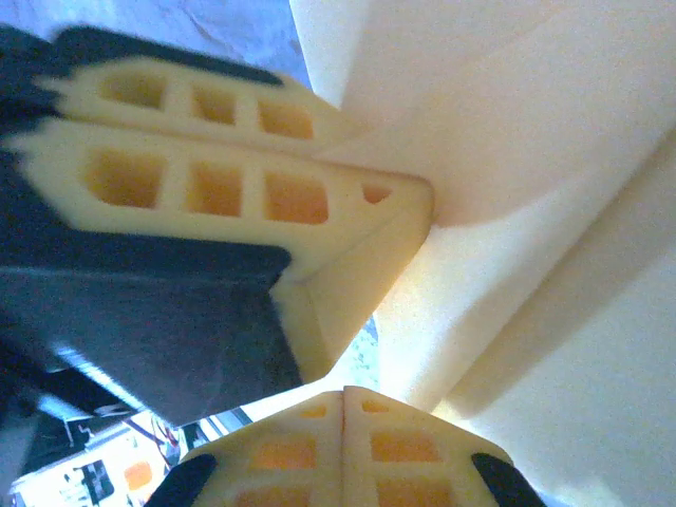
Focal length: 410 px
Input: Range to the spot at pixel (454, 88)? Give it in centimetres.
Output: 7.5
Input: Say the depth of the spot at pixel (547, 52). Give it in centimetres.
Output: 6.2
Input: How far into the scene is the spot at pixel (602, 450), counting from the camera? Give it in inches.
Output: 2.8
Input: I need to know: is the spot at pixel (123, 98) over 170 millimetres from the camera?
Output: No.
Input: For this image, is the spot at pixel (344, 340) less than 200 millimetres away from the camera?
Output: Yes.
